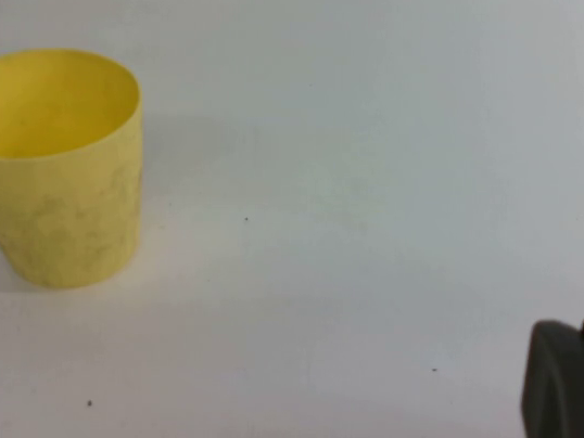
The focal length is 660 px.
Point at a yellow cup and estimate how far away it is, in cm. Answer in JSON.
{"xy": [56, 165], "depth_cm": 23.6}
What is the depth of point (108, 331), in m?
0.282
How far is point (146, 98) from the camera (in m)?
0.419
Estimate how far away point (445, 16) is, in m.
0.538
